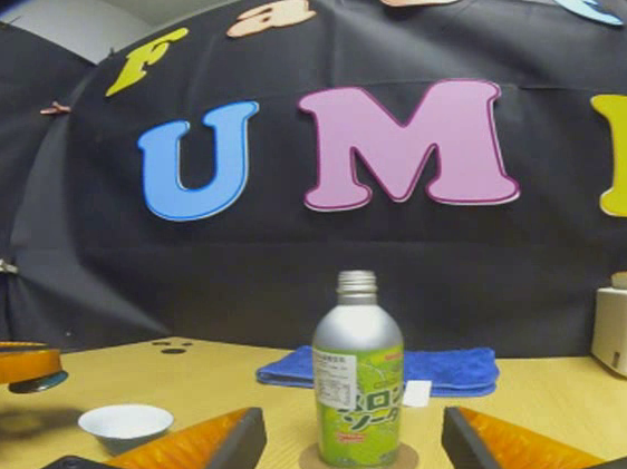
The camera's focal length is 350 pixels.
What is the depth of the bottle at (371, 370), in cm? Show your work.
Physical size ≈ 5.9 cm
Edge pixels: (314, 370), (403, 370)
Size in pixels = 403 − 314 = 89 px
Depth = focal length × physical size / size in pixels = 350 × 5.9 / 89 = 23.2 cm
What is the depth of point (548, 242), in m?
0.500
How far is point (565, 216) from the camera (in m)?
0.482
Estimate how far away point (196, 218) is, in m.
0.660
